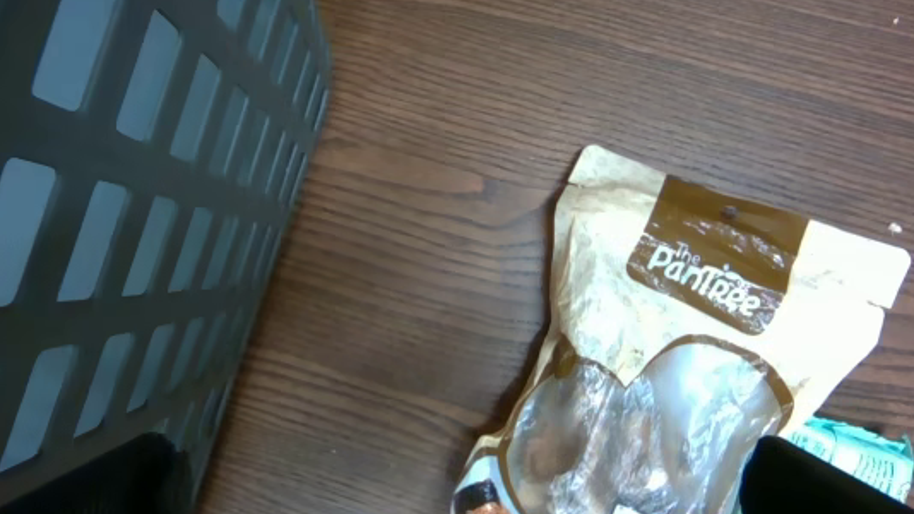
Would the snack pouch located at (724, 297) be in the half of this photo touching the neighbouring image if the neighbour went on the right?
yes
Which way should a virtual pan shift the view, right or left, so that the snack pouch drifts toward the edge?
left
